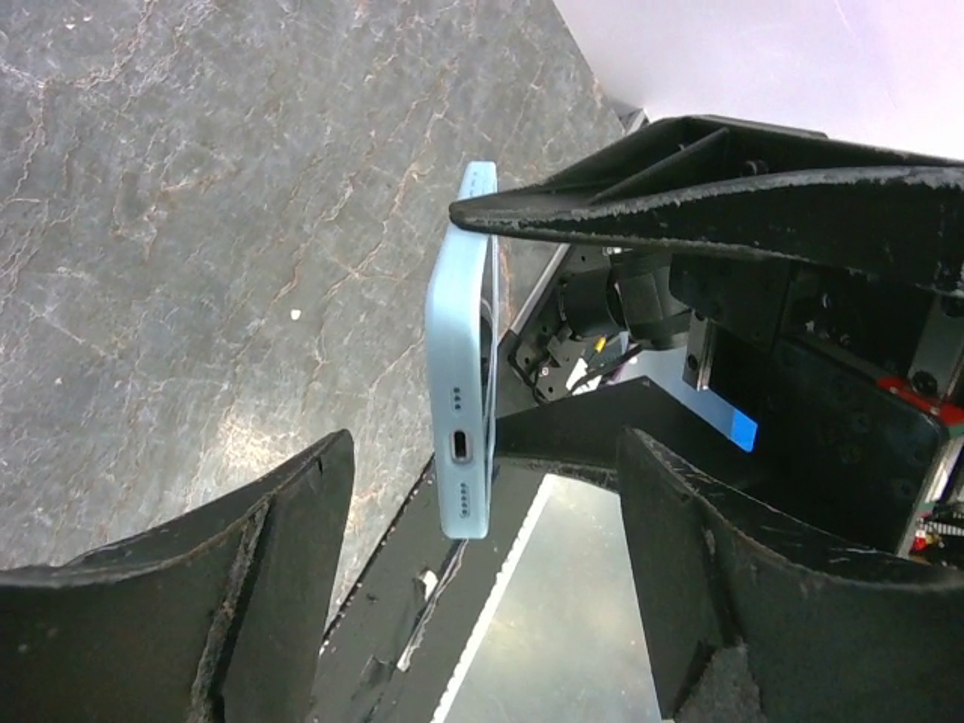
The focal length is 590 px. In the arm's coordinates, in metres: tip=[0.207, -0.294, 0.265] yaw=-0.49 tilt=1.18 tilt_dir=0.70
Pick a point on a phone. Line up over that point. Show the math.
Phone: at (463, 286)
Where the gripper would land: (187, 447)
Gap right in the image ≈ -0.020 m (measured parallel to the ground, though from here the point appears right of the landing spot)
Gap up in the image ≈ 0.031 m
Image right, in the arm's axes = (cos(yaw), sin(yaw)) = (cos(-0.49), sin(-0.49)) = (0.882, -0.471)
Image up, in the arm's axes = (-sin(yaw), cos(yaw)) = (0.471, 0.882)
Move = gap right * image right + gap up * image up = -0.020 * (0.882, -0.471) + 0.031 * (0.471, 0.882) = (-0.003, 0.037) m
New position = tip + move = (0.207, -0.294) + (-0.003, 0.037) = (0.204, -0.257) m
Distance to move = sqrt((-0.003)^2 + 0.037^2) = 0.037 m
Lined up before the move (within 0.02 m)? 0.037 >= 0.02, so no
